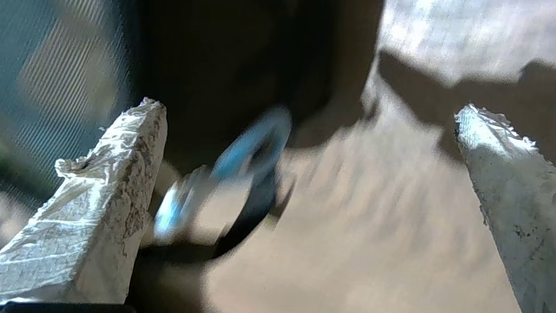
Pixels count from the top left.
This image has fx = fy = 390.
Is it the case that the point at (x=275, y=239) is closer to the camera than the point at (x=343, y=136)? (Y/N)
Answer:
N
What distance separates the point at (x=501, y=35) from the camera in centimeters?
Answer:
20.7 cm
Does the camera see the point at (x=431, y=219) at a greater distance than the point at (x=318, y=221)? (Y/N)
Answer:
N
